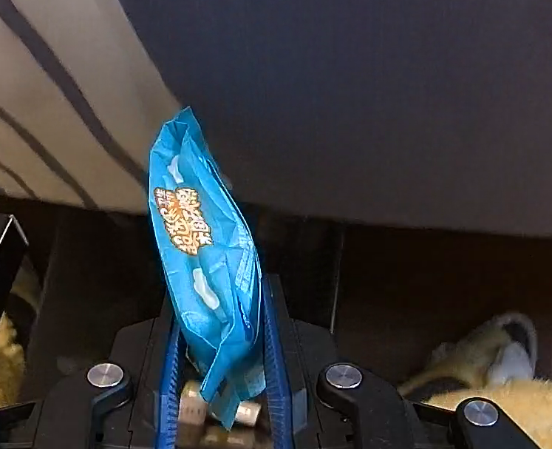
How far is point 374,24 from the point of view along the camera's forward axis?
118 mm

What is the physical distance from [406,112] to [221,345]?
0.350 feet

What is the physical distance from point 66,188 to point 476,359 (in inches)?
14.96

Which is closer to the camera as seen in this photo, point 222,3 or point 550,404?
point 222,3

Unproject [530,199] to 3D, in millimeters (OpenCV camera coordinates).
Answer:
(129, -9, 204)

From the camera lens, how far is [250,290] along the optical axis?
0.105 m

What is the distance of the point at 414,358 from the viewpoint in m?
0.456

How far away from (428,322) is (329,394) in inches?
16.80

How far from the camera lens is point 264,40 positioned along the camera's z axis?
5.13 inches

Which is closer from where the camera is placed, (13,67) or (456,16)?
(456,16)

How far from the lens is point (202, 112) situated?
17.3cm

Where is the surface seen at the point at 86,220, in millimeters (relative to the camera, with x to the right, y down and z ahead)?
(-132, -1, 300)

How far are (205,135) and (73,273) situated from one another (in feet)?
0.539

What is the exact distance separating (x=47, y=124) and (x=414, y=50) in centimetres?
16.5

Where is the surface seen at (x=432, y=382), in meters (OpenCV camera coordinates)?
(0.150, 0.150, 0.395)

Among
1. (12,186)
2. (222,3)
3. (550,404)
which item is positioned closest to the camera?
(222,3)

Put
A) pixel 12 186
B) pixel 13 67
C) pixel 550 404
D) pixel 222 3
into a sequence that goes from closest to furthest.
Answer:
pixel 222 3
pixel 13 67
pixel 550 404
pixel 12 186

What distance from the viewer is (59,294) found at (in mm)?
284

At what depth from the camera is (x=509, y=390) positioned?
0.927 feet

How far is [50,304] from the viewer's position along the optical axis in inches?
10.98

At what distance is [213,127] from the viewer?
0.602 feet

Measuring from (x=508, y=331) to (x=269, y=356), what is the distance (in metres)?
0.418

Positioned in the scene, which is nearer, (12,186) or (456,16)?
(456,16)
